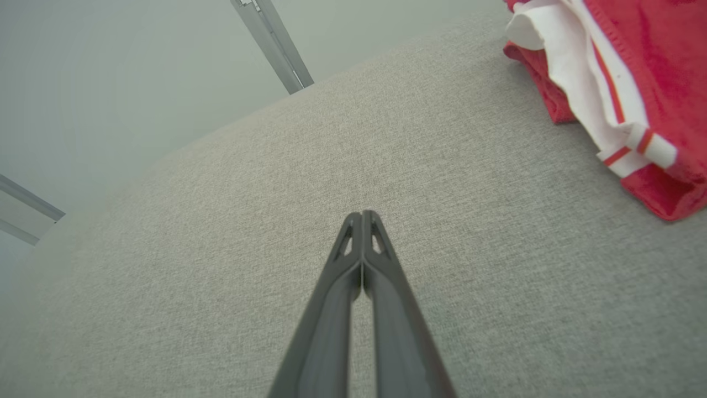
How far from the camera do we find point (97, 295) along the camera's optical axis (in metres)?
0.251

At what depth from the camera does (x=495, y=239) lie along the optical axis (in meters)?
0.141

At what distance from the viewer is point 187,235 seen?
246 millimetres

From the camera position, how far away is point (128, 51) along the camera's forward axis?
0.611 m

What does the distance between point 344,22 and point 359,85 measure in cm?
41.8

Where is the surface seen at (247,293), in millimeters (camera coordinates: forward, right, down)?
(180, -68, 64)

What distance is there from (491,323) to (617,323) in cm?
4.8

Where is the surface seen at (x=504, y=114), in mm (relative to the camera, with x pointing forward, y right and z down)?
(190, 109, -58)

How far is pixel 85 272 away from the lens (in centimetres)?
29.0

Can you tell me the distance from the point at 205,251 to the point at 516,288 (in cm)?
21.8

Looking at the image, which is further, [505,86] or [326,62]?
[326,62]

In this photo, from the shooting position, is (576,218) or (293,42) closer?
(576,218)

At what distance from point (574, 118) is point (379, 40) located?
593mm

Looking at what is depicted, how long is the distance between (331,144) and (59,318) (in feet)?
1.053

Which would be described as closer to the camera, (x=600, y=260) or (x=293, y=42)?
(x=600, y=260)

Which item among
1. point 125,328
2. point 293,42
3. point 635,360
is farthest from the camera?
point 293,42

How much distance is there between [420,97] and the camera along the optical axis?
0.242 m

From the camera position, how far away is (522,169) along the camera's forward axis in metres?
0.158

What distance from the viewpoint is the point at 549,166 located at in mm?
153

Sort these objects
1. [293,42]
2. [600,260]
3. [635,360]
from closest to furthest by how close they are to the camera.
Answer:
[635,360], [600,260], [293,42]

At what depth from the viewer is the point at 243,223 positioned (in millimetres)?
224

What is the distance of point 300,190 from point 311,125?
0.309 feet

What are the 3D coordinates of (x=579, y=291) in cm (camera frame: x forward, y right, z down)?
(11.4, 9.9, 4.1)
